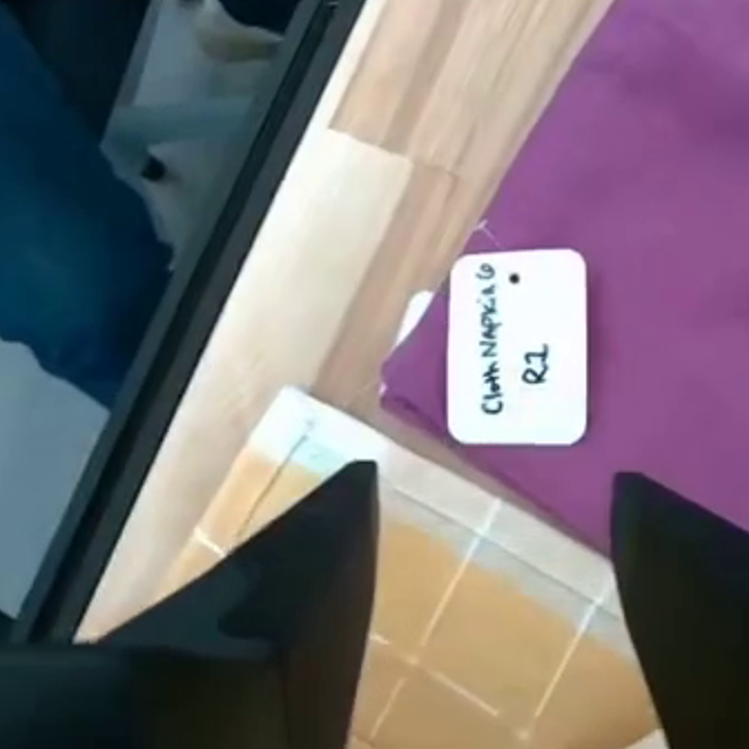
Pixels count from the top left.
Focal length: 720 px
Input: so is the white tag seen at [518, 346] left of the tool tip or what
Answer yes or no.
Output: no
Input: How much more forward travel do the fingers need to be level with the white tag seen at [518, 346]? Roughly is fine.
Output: Approx. 0.08 m.
